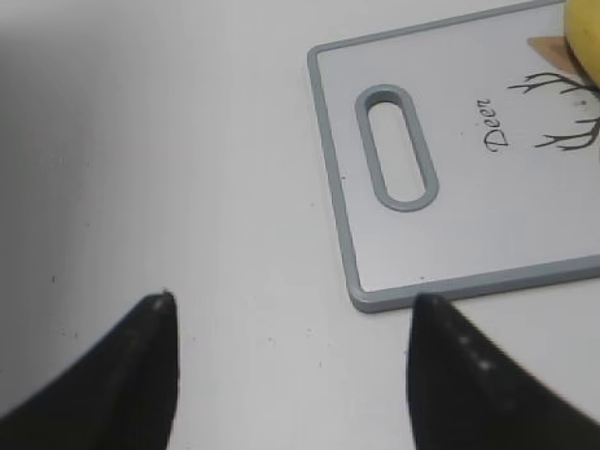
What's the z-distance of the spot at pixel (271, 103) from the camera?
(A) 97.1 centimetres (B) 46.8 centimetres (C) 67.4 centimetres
B
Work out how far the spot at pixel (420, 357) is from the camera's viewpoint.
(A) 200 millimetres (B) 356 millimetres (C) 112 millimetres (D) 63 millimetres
C
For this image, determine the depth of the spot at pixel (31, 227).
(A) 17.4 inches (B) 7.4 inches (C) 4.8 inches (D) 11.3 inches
A
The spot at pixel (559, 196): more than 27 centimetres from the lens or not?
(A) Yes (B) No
A
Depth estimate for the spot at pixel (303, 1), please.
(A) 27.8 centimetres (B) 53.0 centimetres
B
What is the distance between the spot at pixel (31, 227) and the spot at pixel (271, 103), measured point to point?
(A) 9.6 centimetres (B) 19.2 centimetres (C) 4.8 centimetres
B
